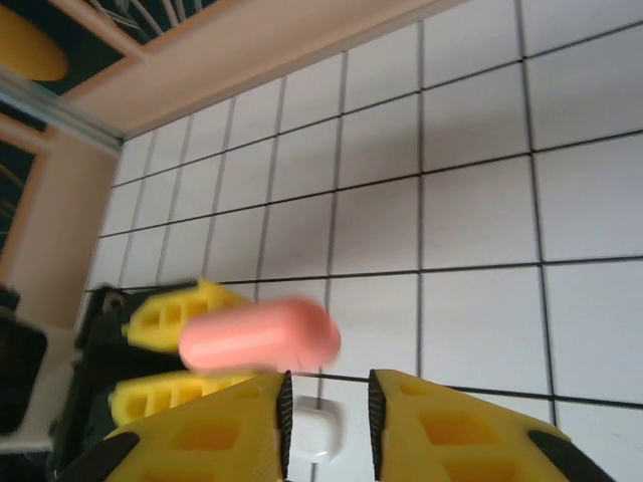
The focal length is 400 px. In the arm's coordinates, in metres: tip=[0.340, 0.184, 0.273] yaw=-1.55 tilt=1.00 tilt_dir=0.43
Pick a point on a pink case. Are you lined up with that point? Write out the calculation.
Pink case: pixel (286, 333)
Where the gripper would land if it went straight down: (517, 407)
Offset right in the picture ≈ -0.032 m
Offset up in the picture ≈ 0.022 m
Picture right, in the arm's axes = (cos(yaw), sin(yaw)) = (cos(-1.55), sin(-1.55)) = (0.021, -1.000)
Picture up, in the arm's axes = (-sin(yaw), cos(yaw)) = (1.000, 0.021)
Move = offset right × picture right + offset up × picture up = -0.032 × (0.021, -1.000) + 0.022 × (1.000, 0.021) = (0.021, 0.032) m
Goal = tip + move = (0.340, 0.184) + (0.021, 0.032) = (0.361, 0.216) m
Distance to move = √(0.021² + 0.032²) = 0.038 m
Lined up (within 0.02 m)? 0.038 ≥ 0.02, so no
